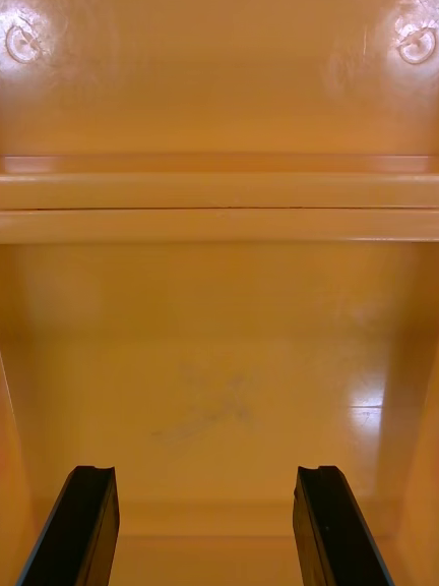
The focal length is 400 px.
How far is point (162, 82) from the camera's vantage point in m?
0.212

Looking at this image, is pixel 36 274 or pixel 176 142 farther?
pixel 36 274

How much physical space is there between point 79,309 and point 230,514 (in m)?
0.210

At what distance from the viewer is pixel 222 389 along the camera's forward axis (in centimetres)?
28.6

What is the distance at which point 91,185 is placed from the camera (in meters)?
0.169

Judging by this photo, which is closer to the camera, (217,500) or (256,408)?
(256,408)

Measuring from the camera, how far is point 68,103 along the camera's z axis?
21.4 cm

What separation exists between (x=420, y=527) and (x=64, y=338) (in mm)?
302

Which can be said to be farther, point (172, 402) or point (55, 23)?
point (172, 402)

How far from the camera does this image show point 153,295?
258 millimetres

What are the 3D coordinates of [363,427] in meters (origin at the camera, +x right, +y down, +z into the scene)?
(0.107, 0.101, 0.304)

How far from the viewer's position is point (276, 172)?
0.565ft

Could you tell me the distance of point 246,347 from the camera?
275 millimetres

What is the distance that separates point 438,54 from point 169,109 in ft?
0.485

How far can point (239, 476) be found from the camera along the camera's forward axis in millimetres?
316

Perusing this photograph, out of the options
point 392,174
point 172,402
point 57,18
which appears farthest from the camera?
point 172,402

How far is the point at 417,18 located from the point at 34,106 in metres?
0.209

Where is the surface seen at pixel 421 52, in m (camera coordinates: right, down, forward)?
(0.108, -0.129, 0.212)

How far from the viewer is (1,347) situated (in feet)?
0.879

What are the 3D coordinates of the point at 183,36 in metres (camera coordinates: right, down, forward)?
(-0.019, -0.134, 0.204)

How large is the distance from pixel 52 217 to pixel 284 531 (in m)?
0.315

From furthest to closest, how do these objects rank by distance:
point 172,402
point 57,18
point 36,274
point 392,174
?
point 172,402
point 36,274
point 57,18
point 392,174

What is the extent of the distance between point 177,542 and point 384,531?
0.176 metres
